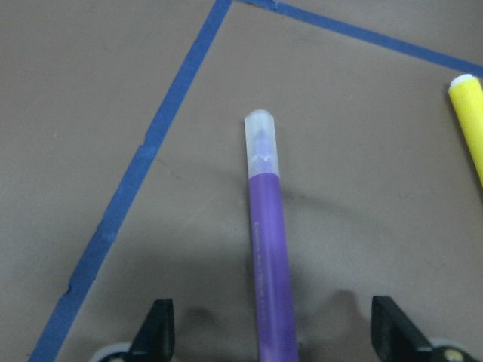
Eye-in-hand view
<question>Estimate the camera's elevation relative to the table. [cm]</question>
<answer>16.8 centimeters</answer>
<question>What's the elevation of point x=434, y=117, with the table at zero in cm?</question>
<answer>0.0 centimeters</answer>
